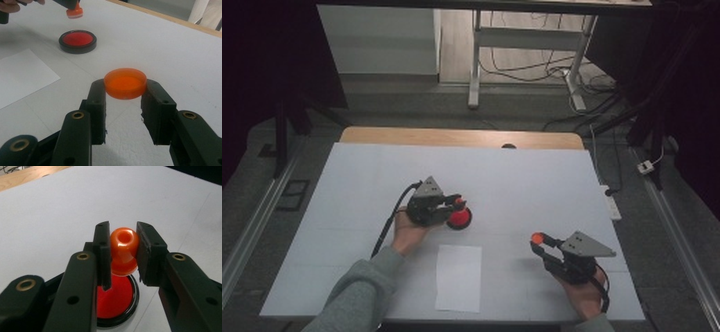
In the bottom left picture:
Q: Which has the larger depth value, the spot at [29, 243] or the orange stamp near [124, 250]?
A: the spot at [29, 243]
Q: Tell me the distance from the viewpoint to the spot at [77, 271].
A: 6.2 cm
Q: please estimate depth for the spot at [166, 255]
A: 7.3 cm
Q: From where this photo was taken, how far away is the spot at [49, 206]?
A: 24.6 cm
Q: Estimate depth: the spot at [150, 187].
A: 32.8 cm
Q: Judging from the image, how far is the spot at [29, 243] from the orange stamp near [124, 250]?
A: 14.9 cm
